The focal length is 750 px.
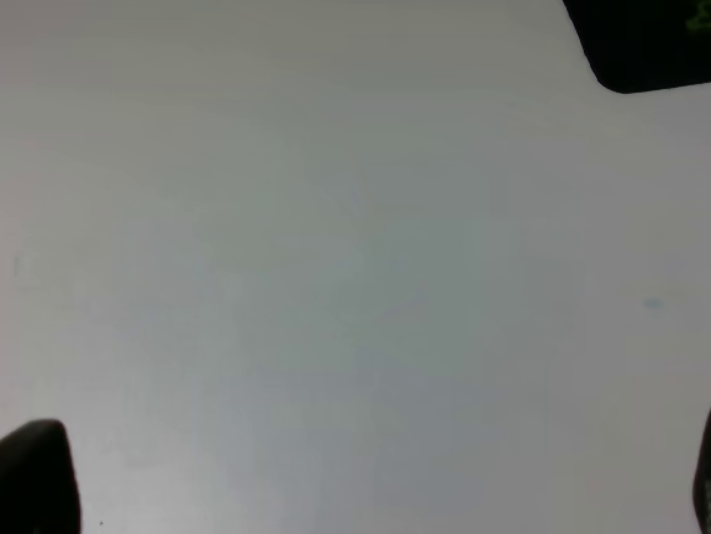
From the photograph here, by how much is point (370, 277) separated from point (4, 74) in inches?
10.95

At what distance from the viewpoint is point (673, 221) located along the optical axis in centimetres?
41.5

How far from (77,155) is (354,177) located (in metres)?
0.165

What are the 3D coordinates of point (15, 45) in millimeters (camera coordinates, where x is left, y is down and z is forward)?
(223, -146, 497)

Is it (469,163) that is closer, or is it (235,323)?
(235,323)

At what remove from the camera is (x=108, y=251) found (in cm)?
40.9

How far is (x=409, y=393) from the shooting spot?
1.188ft

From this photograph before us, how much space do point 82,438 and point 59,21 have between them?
11.78 inches

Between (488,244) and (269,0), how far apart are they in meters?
0.241

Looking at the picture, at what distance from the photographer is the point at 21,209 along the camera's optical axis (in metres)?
0.424

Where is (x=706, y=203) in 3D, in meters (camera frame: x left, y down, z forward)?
(-0.194, -0.035, 0.421)

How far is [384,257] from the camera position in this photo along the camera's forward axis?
1.327ft

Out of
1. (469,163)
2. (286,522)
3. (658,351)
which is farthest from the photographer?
(469,163)

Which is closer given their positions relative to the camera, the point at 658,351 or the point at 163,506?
the point at 163,506

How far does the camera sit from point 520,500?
13.18 inches

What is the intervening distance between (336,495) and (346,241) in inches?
5.42

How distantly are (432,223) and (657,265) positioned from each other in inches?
4.70

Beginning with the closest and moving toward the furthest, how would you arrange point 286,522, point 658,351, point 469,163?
point 286,522 → point 658,351 → point 469,163

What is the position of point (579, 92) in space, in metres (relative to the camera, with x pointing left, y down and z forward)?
(-0.138, -0.108, 0.468)

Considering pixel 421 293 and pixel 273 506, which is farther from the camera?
pixel 421 293

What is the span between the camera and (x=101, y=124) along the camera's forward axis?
45.9cm

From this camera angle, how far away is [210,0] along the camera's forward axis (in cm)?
51.8

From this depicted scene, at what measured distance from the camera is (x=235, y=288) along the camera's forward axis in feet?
1.296
